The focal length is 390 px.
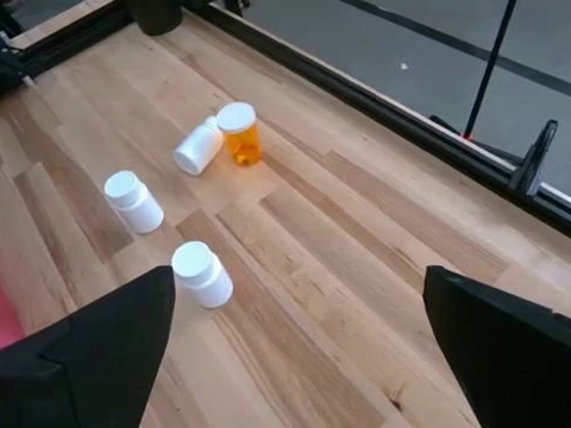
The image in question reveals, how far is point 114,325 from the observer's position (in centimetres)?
7.1

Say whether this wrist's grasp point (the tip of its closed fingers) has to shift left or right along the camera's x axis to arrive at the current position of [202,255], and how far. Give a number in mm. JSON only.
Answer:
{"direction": "left", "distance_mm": 78}

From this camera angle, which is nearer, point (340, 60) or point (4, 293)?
point (4, 293)

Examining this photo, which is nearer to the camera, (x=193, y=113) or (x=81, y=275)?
(x=81, y=275)

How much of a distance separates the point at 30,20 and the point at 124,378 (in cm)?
336.0

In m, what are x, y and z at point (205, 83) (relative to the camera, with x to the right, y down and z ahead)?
(-0.123, -0.198, 0.583)

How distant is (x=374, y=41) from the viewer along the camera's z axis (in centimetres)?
199.4

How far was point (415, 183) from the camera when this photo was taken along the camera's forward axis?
429 mm

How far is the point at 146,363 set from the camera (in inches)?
3.36

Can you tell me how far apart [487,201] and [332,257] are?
0.556 ft

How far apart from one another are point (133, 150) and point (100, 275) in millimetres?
188

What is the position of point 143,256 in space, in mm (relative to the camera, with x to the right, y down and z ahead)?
(-159, 47, 425)

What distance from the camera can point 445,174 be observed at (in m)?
0.430

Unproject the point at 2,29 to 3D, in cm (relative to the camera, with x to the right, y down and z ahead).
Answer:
(-76.8, -50.2, 100.5)

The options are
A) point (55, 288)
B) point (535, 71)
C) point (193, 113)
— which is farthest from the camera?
point (535, 71)

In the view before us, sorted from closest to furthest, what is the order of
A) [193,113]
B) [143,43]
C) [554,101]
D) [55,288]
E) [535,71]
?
[55,288], [193,113], [143,43], [554,101], [535,71]

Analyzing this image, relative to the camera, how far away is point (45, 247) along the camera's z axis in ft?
1.479

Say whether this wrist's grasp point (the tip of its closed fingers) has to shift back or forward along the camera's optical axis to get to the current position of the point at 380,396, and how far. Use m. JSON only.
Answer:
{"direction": "forward", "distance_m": 0.208}

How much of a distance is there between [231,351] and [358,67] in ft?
5.914

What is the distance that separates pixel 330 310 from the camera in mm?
363

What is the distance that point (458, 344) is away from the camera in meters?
0.093

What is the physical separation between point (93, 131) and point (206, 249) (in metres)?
0.347

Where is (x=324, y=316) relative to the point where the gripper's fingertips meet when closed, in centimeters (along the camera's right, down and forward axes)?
(3.0, 7.7, 25.1)

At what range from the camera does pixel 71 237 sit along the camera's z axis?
455 millimetres

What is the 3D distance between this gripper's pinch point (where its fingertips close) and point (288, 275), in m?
0.283

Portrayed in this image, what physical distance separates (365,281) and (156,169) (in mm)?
301

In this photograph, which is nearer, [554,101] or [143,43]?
[143,43]
